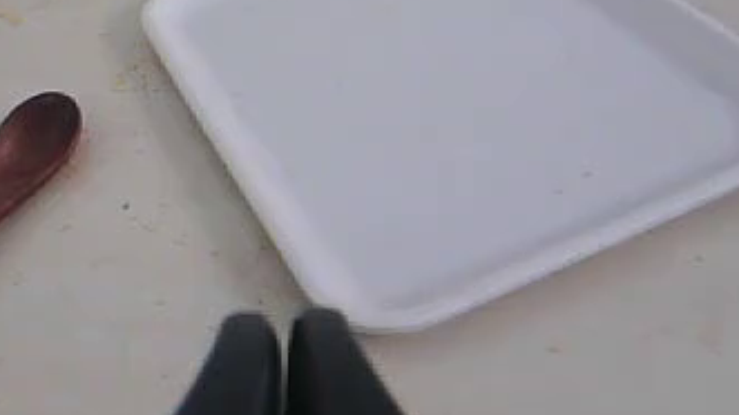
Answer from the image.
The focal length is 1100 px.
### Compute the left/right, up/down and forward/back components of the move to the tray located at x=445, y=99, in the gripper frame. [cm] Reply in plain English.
In the end effector's own frame, reaching the tray located at x=445, y=99 takes a move of 6.7 cm right, 8.5 cm down and 31.4 cm forward.

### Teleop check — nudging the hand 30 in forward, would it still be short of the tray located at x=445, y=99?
No

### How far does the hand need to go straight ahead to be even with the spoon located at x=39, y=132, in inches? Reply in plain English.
The along-axis distance from the fingertips to the spoon located at x=39, y=132 works out to 12.7 in.

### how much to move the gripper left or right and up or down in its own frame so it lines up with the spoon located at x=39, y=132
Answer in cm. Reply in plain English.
To line the gripper up with the spoon located at x=39, y=132 in its own frame, it should move 10.0 cm left and 10.2 cm down.

